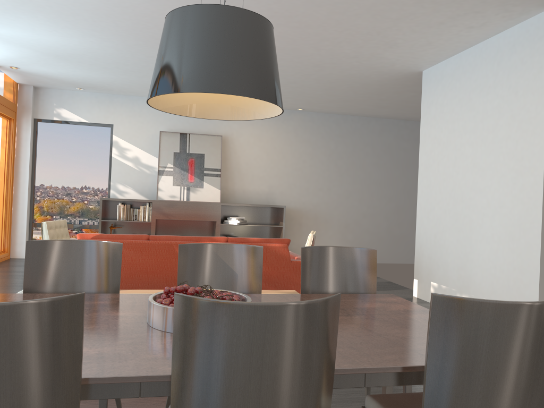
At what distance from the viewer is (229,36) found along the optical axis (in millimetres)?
1741

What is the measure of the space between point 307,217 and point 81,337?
874cm

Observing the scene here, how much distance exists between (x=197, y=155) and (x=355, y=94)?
126 inches

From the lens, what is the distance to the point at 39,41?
19.8 ft

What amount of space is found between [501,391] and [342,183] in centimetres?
875

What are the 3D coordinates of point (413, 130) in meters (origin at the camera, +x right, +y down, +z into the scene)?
(3.12, -1.52, 10.40)

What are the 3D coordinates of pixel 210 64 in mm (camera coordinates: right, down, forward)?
(-223, -492, 1712)

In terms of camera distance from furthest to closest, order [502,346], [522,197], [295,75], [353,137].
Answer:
[353,137] > [295,75] > [522,197] > [502,346]

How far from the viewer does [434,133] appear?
6.23m

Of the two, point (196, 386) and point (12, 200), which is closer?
point (196, 386)

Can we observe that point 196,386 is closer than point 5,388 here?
No

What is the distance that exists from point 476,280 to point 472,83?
2.27 metres

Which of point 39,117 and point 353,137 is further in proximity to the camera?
point 353,137

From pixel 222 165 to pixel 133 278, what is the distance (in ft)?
17.0

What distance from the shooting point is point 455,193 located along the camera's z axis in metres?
5.72

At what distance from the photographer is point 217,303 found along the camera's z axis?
1188mm

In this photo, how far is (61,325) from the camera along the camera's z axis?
3.79 feet

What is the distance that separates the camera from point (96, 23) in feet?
17.5

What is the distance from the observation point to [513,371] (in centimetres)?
137

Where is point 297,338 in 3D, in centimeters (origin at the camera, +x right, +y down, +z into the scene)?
(7, 36, 122)

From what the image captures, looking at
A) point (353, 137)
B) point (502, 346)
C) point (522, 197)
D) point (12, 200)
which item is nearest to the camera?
point (502, 346)

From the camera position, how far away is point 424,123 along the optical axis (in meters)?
6.49

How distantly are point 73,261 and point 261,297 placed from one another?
1041 millimetres
